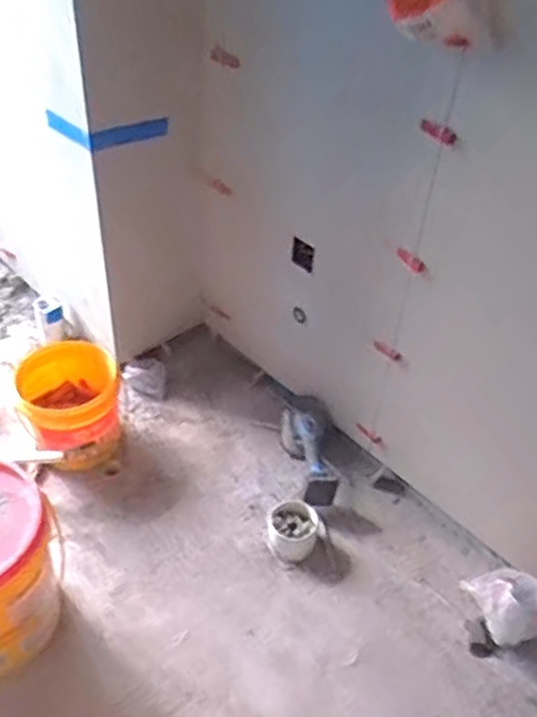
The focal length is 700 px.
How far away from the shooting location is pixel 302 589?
1.588 meters

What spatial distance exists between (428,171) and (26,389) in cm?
109.7

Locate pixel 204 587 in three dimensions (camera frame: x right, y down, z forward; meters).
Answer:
(-0.144, 0.515, 1.578)

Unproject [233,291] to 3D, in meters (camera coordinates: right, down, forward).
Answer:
(-0.095, -0.181, 1.923)

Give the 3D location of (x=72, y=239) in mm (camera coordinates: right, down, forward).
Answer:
(-518, -313, 1886)

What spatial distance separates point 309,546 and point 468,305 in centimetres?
67.3

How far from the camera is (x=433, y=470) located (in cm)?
167.2

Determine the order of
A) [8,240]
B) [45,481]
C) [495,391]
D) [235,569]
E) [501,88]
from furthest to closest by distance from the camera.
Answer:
[8,240]
[45,481]
[235,569]
[495,391]
[501,88]

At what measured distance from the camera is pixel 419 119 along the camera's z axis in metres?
1.257

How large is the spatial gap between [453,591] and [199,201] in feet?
3.754

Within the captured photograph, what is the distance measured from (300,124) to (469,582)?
105.3 centimetres

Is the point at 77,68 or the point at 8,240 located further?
the point at 8,240

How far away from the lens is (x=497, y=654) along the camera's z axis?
58.67 inches

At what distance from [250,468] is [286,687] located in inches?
23.20

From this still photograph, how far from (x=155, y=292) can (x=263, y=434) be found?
53.1 cm

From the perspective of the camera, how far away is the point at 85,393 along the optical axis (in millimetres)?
1835

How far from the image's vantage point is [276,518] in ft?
5.373

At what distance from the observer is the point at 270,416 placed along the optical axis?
6.620 ft

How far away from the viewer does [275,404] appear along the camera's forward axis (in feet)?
6.659

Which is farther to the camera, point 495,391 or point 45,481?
point 45,481

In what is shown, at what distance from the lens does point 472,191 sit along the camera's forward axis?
1290 mm

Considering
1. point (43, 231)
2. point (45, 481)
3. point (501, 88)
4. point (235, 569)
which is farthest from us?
point (43, 231)

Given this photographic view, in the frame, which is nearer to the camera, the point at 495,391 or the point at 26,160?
the point at 495,391
